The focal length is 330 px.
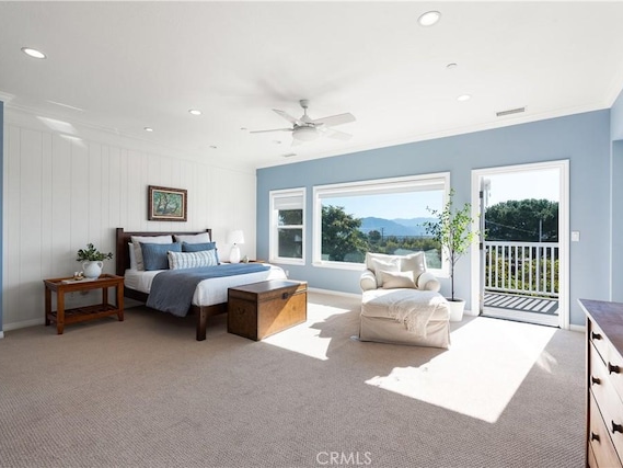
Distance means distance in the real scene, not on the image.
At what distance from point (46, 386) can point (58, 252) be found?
7.85 feet

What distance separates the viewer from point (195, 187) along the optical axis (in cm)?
591

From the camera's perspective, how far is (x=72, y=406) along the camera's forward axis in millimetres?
2184

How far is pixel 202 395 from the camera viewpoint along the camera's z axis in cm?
234

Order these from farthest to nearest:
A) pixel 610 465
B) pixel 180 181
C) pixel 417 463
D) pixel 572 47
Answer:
pixel 180 181, pixel 572 47, pixel 417 463, pixel 610 465

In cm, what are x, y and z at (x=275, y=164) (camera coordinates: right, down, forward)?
(-74, -142, 671)

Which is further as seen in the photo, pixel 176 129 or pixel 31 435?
pixel 176 129

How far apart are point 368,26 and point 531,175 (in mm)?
4214

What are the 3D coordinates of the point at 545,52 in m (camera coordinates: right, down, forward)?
(1.88, -1.46, 2.62)

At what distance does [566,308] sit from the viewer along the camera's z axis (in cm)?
390

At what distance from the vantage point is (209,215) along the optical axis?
20.1 feet

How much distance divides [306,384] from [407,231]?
351 cm

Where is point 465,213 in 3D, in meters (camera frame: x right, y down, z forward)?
(2.12, -0.29, 4.48)

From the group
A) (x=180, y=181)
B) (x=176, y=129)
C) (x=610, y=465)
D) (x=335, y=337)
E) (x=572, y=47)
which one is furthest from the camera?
(x=180, y=181)

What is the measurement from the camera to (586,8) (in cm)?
211

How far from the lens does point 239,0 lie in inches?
80.3

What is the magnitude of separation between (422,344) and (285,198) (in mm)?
4187

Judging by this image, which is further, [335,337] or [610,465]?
[335,337]

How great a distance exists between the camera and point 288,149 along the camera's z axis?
580cm

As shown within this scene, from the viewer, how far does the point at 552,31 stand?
235 cm

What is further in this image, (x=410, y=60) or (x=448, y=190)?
(x=448, y=190)

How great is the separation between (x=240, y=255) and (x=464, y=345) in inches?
172

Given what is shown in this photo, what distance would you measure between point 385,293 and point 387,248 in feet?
6.77
